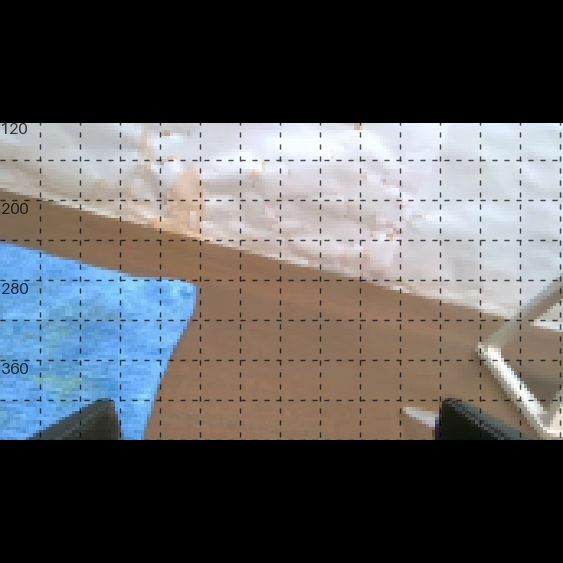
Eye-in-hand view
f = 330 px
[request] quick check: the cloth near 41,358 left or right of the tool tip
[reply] left
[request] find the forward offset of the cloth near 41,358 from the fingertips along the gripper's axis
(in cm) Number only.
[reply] 15.7
